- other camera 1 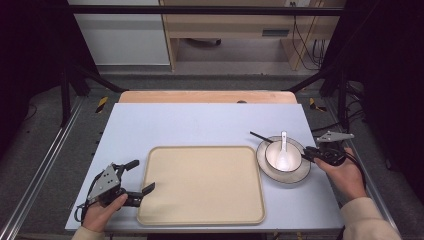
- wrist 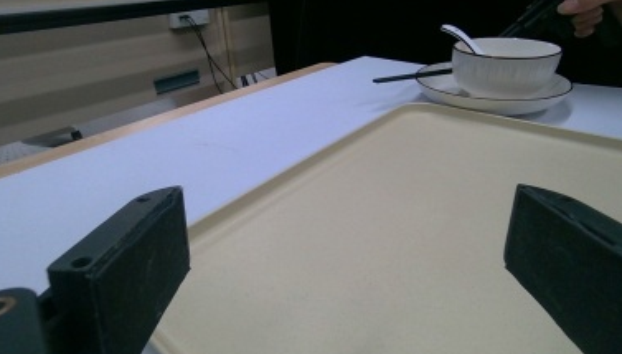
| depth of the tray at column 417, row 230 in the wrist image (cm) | 24.7 |
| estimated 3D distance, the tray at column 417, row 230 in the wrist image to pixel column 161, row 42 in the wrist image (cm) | 141.6 |
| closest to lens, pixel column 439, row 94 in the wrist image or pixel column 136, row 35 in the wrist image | pixel column 439, row 94 in the wrist image |
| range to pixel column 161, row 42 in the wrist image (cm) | 137.4 |
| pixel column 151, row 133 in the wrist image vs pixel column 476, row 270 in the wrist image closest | pixel column 476, row 270 in the wrist image |
